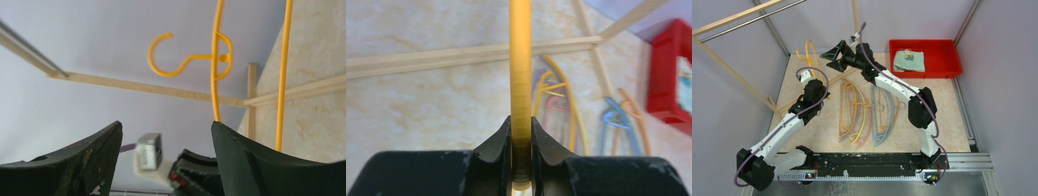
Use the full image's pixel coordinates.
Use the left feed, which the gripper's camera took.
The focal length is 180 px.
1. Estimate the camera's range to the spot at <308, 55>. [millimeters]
about 401mm
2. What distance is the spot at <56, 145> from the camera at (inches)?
about 24.9in
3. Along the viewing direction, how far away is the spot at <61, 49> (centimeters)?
about 50.3cm
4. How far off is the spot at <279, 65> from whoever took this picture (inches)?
about 19.1in
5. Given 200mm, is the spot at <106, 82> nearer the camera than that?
nope
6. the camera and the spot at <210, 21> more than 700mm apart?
nope
